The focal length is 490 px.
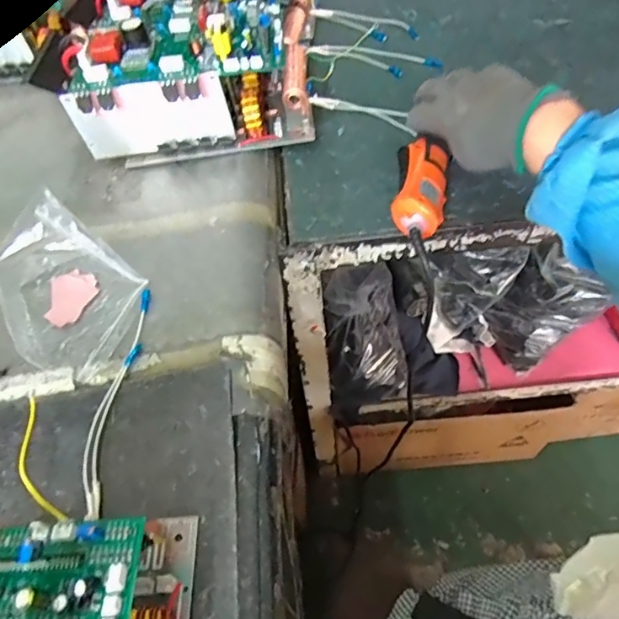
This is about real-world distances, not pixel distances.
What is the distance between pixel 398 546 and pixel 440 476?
17.0 cm

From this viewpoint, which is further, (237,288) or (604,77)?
(604,77)

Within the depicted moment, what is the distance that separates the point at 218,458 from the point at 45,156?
1.611 feet

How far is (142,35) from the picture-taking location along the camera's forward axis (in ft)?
1.744

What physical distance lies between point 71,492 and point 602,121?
47.1cm

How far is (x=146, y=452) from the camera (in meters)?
0.380

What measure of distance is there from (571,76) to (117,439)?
69.9cm

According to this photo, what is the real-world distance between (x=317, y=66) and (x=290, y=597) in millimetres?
659

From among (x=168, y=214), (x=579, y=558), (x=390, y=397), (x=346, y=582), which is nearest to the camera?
(x=579, y=558)

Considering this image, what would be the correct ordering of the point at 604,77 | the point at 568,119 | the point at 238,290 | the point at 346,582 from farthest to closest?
the point at 346,582, the point at 604,77, the point at 238,290, the point at 568,119

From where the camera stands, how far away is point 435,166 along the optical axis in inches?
19.26

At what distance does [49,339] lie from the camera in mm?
454

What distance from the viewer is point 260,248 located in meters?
0.502

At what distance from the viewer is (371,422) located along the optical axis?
0.880 metres

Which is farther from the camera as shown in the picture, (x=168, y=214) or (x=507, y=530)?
(x=507, y=530)

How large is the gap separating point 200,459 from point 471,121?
0.350m

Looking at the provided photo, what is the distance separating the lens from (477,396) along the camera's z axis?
32.16 inches

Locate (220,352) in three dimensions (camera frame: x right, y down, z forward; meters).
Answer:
(-0.075, 0.036, 0.413)

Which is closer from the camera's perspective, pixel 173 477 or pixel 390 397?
pixel 173 477

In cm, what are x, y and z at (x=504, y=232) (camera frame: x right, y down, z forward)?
(19.8, -7.8, 49.4)

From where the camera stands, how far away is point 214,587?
0.322 metres

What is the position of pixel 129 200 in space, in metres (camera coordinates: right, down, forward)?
(-0.205, -0.124, 0.561)

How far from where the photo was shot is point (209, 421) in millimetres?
377
